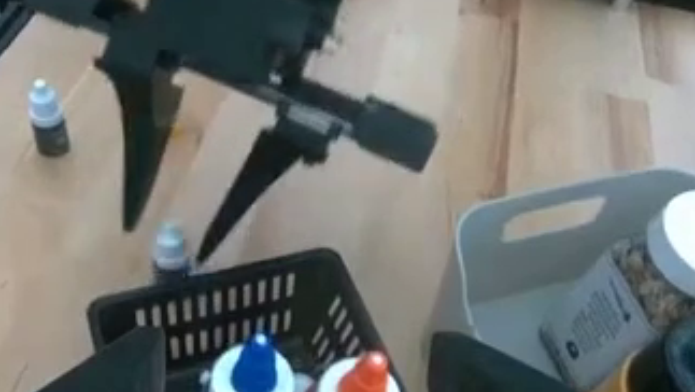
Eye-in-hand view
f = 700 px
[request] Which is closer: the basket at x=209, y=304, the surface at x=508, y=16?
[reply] basket at x=209, y=304
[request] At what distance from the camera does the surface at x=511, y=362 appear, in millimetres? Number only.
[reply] 93
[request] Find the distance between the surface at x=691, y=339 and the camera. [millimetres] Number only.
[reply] 243
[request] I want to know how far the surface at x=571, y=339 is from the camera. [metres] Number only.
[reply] 0.335
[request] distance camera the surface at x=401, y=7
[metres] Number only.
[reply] 0.545
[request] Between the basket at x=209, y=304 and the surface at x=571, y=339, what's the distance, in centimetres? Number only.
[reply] 16.7
